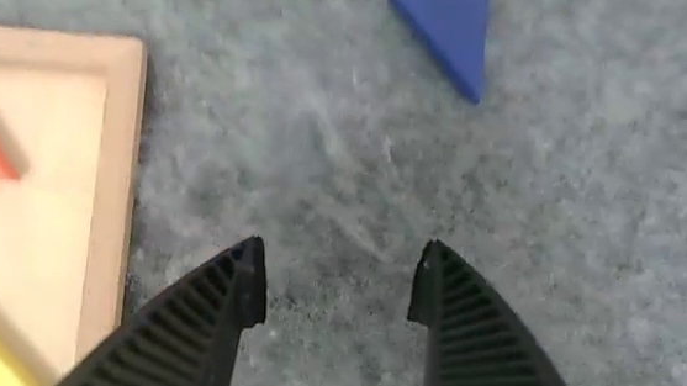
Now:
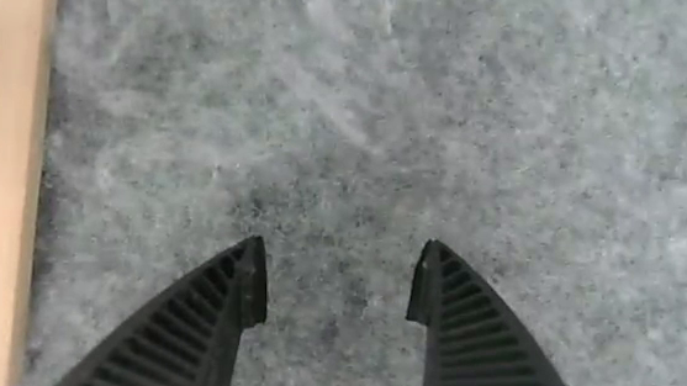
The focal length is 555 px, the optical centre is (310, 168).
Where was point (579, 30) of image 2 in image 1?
[541, 153]
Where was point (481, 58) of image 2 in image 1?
[463, 177]
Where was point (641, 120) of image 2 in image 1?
[599, 222]
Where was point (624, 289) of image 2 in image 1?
[594, 363]
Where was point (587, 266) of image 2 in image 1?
[561, 345]
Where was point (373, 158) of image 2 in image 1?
[381, 261]
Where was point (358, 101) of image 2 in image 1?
[368, 217]
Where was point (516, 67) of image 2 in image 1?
[492, 183]
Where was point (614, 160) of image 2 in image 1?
[578, 257]
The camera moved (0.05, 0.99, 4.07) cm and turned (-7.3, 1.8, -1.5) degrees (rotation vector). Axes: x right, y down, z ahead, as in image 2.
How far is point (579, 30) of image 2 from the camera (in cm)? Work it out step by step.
Same point in image 1: (541, 153)
Lens distortion: small
With the camera's turn undone = (541, 153) rotated by (7.3, -1.8, 1.5) degrees = (524, 88)
Shift in y = 88 − 30 = 58 px
Pixels from centre = 88 − 168 = -80 px
Depth = (focal length × move down − pixels from centre × move ahead) / shift = (555 × 0.99 − (-80) × 4.07) / 58 = (549.45 − (-325.6)) / 58 = 875.05 / 58 = 15.1 cm
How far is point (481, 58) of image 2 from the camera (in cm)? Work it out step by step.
Same point in image 1: (463, 177)
Lens distortion: small
With the camera's turn undone = (463, 177) rotated by (7.3, -1.8, 1.5) degrees = (446, 110)
Shift in y = 110 − 58 = 52 px
Pixels from centre = 110 − 168 = -58 px
Depth = (focal length × move down − pixels from centre × move ahead) / shift = (555 × 0.99 − (-58) × 4.07) / 52 = (549.45 − (-236.06)) / 52 = 785.51 / 52 = 15.1 cm
